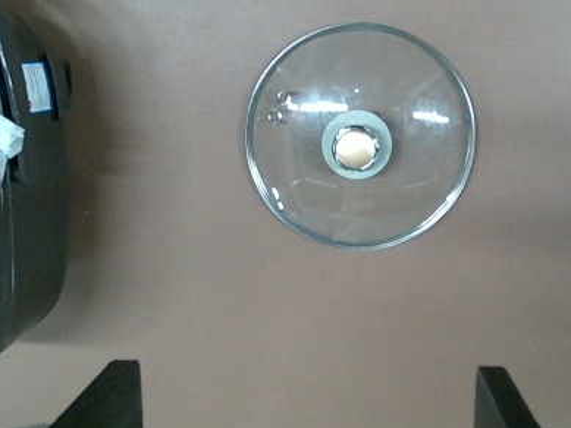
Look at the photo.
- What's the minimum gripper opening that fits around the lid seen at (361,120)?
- About 0.240 meters.
